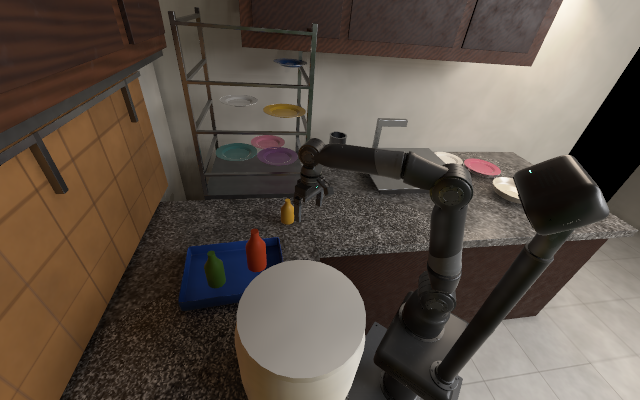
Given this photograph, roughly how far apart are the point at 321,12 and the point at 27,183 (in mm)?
1152

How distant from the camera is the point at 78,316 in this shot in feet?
2.506

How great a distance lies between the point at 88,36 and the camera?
0.565 meters

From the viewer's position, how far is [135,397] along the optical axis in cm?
72.2

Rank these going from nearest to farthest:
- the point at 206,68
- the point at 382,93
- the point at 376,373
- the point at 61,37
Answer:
1. the point at 61,37
2. the point at 376,373
3. the point at 206,68
4. the point at 382,93

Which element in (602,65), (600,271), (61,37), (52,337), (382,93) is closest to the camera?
(61,37)

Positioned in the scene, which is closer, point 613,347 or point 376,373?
point 376,373

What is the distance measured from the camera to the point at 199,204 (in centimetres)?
139.4

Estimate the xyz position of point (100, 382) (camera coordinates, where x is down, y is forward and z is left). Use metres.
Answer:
(0.491, 0.742, 0.591)

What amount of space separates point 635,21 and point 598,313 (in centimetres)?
211.3

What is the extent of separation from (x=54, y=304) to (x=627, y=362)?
120.84 inches

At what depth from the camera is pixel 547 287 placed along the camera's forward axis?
184.8cm

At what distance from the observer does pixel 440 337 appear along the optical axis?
40.06 inches

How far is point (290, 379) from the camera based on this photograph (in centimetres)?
54.0

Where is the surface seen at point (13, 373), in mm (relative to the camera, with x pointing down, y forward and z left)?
(358, 569, 632)

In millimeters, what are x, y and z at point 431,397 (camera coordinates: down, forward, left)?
(633, 884, -357)

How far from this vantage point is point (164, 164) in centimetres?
169.5

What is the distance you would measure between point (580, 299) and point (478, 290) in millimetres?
1267

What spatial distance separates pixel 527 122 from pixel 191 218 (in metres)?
2.542

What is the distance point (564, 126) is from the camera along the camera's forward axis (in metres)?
2.290

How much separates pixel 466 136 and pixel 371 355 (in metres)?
1.759

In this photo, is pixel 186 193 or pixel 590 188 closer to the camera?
pixel 590 188

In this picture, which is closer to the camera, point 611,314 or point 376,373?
point 376,373
